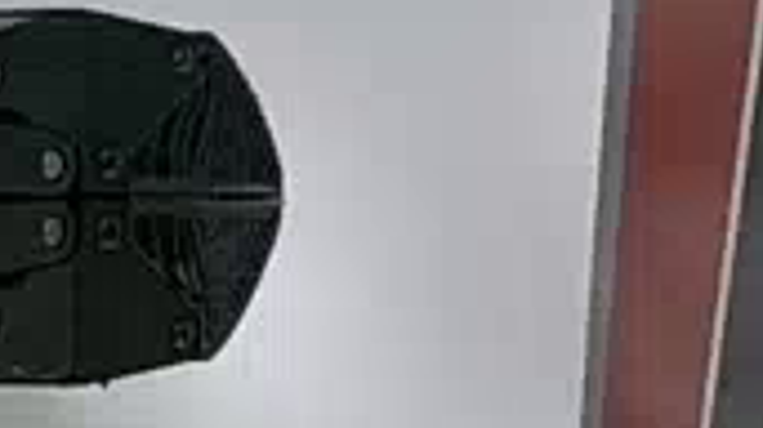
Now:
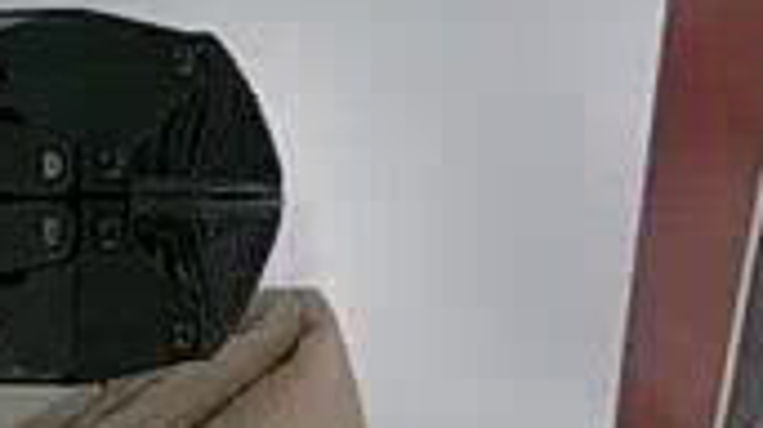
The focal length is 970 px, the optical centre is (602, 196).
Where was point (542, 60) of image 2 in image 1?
[489, 79]
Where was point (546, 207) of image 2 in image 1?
[501, 222]
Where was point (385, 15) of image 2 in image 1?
[334, 37]
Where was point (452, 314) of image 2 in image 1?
[412, 326]
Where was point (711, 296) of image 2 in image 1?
[688, 327]
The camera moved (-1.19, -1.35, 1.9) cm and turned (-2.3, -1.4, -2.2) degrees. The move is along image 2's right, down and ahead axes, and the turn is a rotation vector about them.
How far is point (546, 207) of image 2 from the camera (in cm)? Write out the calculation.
Same point in image 1: (501, 222)
Lens distortion: small
Corrected for the turn = (501, 222) rotated by (2.3, 1.4, 2.2) degrees = (525, 180)
Shift in y = 180 - 207 = -27 px
Pixels from centre = 180 - 196 = -16 px
Depth = (focal length * move down - pixels from centre * move ahead) / shift = (970 * (-1.35) - (-16) * 1.9) / (-27) = (-1309.5 - (-30.4)) / (-27) = -1279.1 / (-27) = 47.4 cm
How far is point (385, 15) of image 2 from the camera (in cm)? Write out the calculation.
Same point in image 1: (334, 37)
Lens distortion: small
Corrected for the turn = (334, 37) rotated by (2.3, 1.4, 2.2) degrees = (364, -12)
Shift in y = -12 - 15 = -27 px
Pixels from centre = -12 - 196 = -208 px
Depth = (focal length * move down - pixels from centre * move ahead) / shift = (970 * (-1.35) - (-208) * 1.9) / (-27) = (-1309.5 - (-395.2)) / (-27) = -914.3 / (-27) = 33.9 cm
